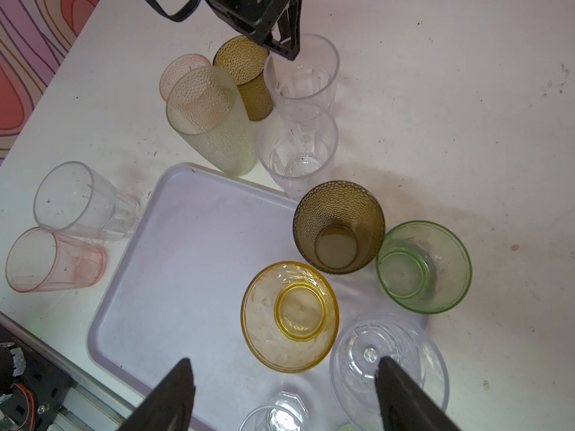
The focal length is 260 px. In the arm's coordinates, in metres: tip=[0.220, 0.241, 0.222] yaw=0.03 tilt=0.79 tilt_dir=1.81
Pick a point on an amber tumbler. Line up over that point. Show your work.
Amber tumbler: at (340, 217)
Where the gripper would land: (315, 331)
Error right in the image ≈ 0.034 m
Error up in the image ≈ 0.116 m
Image right, in the arm's axes = (cos(yaw), sin(yaw)) = (cos(0.03), sin(0.03)) = (1.000, 0.030)
Image up, in the arm's axes = (-sin(yaw), cos(yaw)) = (-0.030, 1.000)
Move = error right × image right + error up × image up = 0.034 × (1.000, 0.030) + 0.116 × (-0.030, 1.000) = (0.031, 0.117) m
New position = tip + move = (0.220, 0.241) + (0.031, 0.117) = (0.251, 0.358) m
Length of the move = √(0.031² + 0.117²) = 0.121 m
Lined up to begin with (within 0.02 m)? 0.121 ≥ 0.02, so no
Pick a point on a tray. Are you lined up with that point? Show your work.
Tray: at (213, 231)
Where the gripper would land: (315, 331)
Error right in the image ≈ -0.131 m
Error up in the image ≈ 0.119 m
Image right, in the arm's axes = (cos(yaw), sin(yaw)) = (cos(0.03), sin(0.03)) = (1.000, 0.030)
Image up, in the arm's axes = (-sin(yaw), cos(yaw)) = (-0.030, 1.000)
Move = error right × image right + error up × image up = -0.131 × (1.000, 0.030) + 0.119 × (-0.030, 1.000) = (-0.135, 0.115) m
New position = tip + move = (0.220, 0.241) + (-0.135, 0.115) = (0.085, 0.356) m
Length of the move = √((-0.135)² + 0.115²) = 0.177 m
Lined up (within 0.02 m)? 0.177 ≥ 0.02, so no
